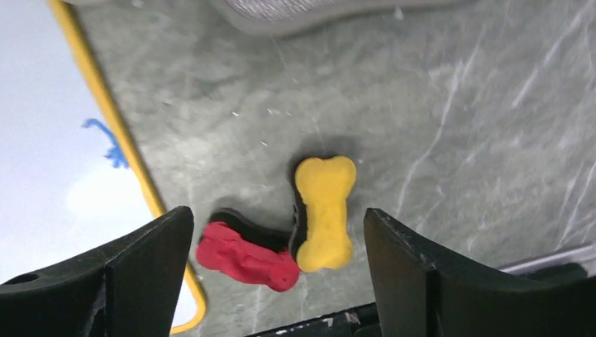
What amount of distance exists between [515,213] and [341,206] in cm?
14.5

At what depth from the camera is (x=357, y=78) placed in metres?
0.21

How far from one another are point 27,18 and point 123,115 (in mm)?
62

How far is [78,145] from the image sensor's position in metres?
0.20

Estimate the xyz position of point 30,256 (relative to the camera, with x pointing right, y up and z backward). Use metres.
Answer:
(-0.175, -0.058, -0.229)

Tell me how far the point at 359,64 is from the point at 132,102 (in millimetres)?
128

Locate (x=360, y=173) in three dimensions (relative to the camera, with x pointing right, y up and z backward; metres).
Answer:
(0.041, -0.003, -0.235)

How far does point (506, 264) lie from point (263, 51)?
10.01 inches

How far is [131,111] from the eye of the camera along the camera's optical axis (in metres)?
0.20

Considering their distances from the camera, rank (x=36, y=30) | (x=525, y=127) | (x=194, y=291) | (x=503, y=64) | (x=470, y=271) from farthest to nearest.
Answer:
(x=194, y=291) > (x=525, y=127) > (x=503, y=64) > (x=36, y=30) > (x=470, y=271)

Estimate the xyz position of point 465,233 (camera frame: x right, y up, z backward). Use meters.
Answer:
(0.126, -0.049, -0.269)

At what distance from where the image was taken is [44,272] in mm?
80

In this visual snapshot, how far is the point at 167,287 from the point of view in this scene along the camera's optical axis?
0.12 m

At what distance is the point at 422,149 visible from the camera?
0.23 m

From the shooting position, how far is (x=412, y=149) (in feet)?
0.76

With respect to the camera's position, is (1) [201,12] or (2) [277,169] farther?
(2) [277,169]

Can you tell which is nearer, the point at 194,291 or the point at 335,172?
the point at 335,172

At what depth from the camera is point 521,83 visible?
8.67 inches

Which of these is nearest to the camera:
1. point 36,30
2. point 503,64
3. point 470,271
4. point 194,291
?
point 470,271

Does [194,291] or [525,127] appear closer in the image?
[525,127]

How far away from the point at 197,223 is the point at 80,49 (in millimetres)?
121

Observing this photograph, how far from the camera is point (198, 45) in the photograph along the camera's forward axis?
0.19 meters

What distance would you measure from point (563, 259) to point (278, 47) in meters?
0.29
